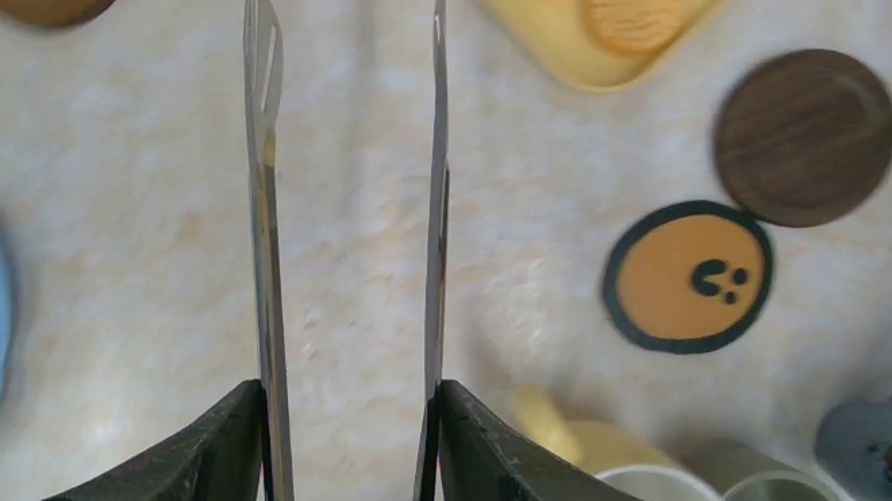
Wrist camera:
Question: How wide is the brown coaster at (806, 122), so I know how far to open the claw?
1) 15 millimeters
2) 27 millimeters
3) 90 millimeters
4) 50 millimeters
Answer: 3

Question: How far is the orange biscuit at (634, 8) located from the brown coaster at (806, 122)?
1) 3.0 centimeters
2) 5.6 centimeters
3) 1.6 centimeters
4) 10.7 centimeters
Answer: 4

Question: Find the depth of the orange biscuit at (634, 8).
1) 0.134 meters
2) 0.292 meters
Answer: 2

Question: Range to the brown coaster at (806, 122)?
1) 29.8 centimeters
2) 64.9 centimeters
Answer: 1

